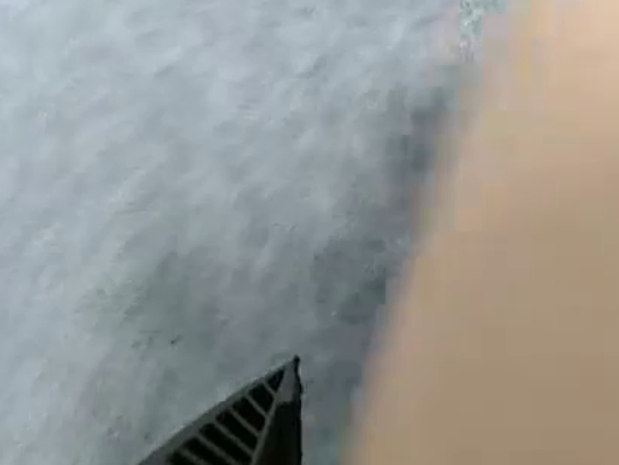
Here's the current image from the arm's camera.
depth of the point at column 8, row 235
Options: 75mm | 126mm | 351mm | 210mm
210mm
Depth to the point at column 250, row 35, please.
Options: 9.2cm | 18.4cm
18.4cm
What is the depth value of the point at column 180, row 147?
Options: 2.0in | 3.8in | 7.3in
7.3in
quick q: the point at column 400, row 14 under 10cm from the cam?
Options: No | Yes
No
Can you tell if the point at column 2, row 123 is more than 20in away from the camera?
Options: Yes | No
No
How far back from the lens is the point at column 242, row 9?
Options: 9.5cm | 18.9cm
18.9cm
